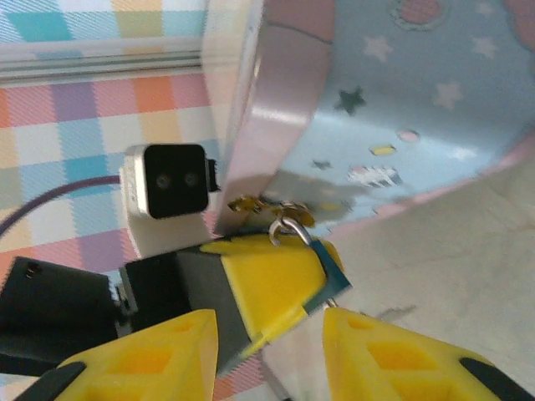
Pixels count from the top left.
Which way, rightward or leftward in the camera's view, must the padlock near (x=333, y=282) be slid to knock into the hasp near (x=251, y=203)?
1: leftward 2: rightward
1
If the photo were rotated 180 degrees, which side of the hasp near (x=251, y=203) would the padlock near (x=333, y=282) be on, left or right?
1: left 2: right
1
